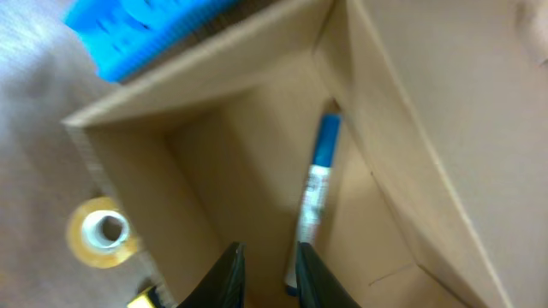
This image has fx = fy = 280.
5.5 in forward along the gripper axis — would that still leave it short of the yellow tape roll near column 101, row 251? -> Nope
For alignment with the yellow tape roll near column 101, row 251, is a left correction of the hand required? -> Yep
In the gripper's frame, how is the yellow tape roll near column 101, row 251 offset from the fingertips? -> Left by 5.1 in, down by 3.3 in, forward by 3.4 in
